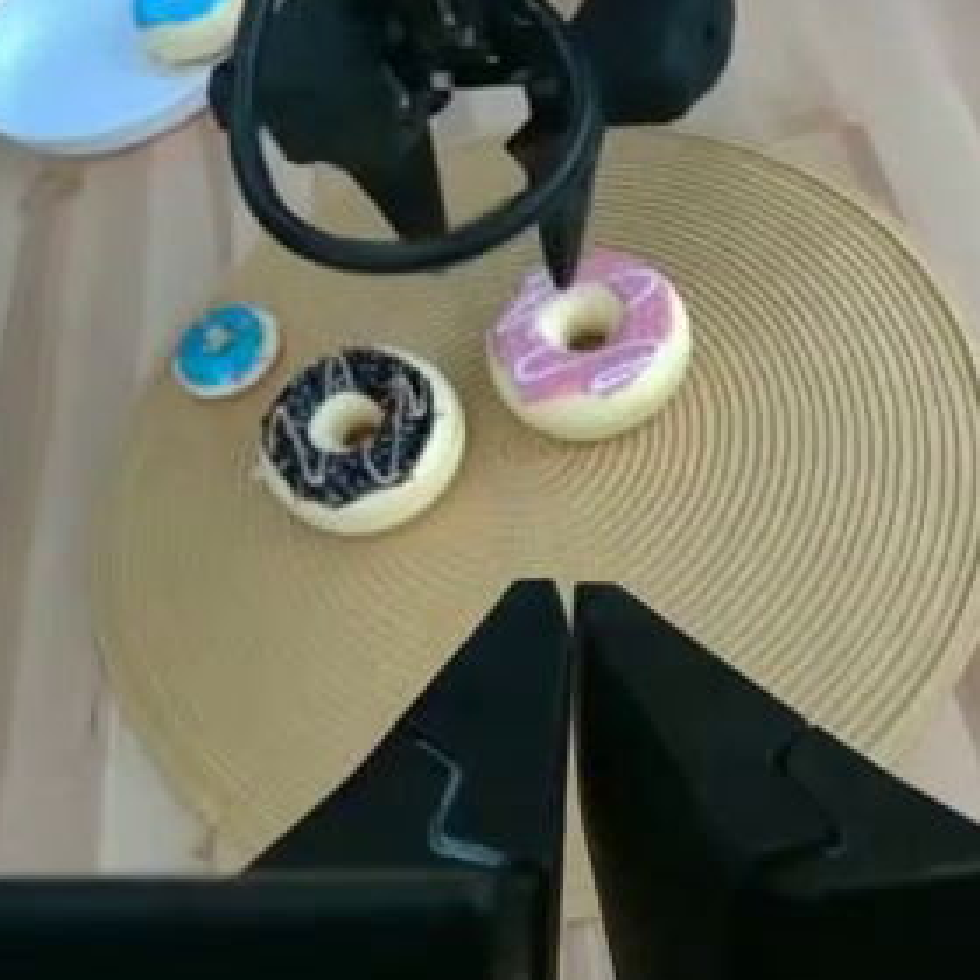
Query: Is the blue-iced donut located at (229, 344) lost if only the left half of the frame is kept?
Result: no
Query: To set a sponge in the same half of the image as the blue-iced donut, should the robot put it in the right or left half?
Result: left
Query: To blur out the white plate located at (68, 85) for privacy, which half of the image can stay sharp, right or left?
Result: right
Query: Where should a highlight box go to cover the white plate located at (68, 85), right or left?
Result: left
